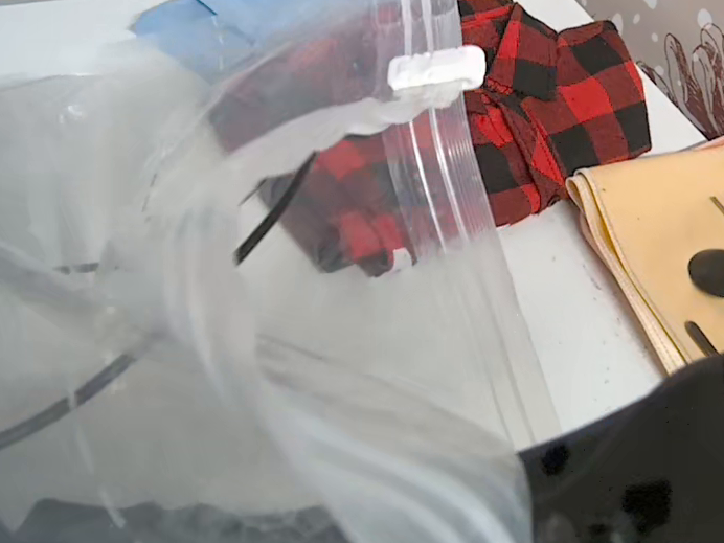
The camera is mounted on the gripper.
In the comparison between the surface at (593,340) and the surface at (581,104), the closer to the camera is the surface at (593,340).
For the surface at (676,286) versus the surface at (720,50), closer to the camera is the surface at (676,286).
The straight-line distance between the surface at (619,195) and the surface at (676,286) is 0.077 meters.
